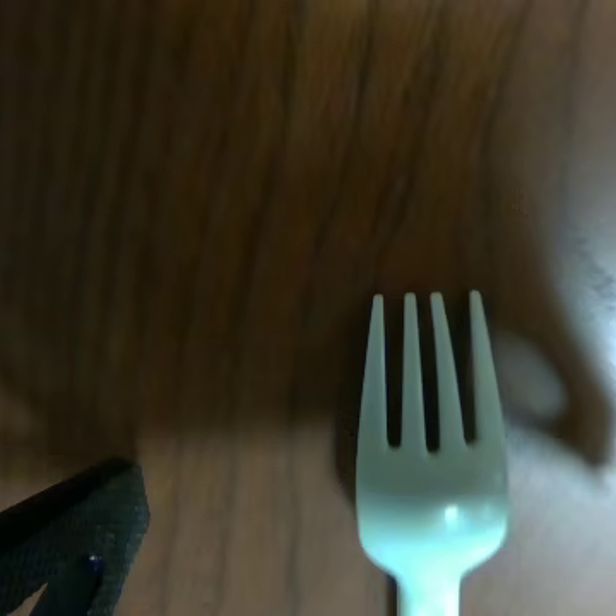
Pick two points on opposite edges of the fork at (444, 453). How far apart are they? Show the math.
True size ≈ 2.4 cm
Endpoints: (357, 459), (504, 450)
Apparent size = sqrt((504 - 357)^2 + (459 - 450)^2) = 147 px
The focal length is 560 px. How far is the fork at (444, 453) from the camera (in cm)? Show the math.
Depth = focal length * true size / apparent size = 560 * 2.4 / 147 = 9.1 cm
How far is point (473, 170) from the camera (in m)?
0.08
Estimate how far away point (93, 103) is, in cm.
7.7
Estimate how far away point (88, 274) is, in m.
0.09
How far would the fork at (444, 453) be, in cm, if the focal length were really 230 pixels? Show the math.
Depth = focal length * true size / apparent size = 230 * 2.4 / 147 = 3.8 cm
